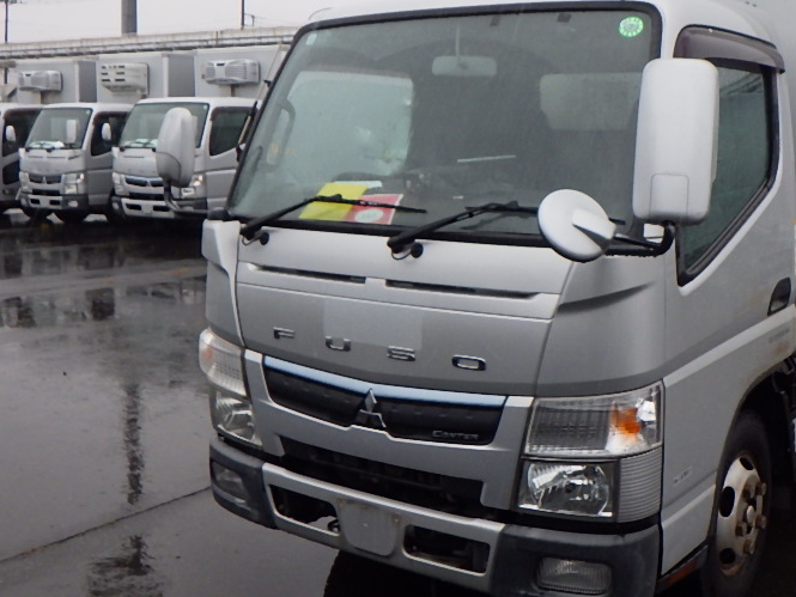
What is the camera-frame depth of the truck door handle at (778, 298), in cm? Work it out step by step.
Opposite edges: (785, 278), (777, 312)
True size across the line of sight ~ 12.3 cm
Size in pixels = sqrt((785 - 777)**2 + (312 - 278)**2) = 35 px
Focal length ~ 990 px
Depth = focal length * true size / size in pixels = 990 * 12.3 / 35 = 347.9 cm
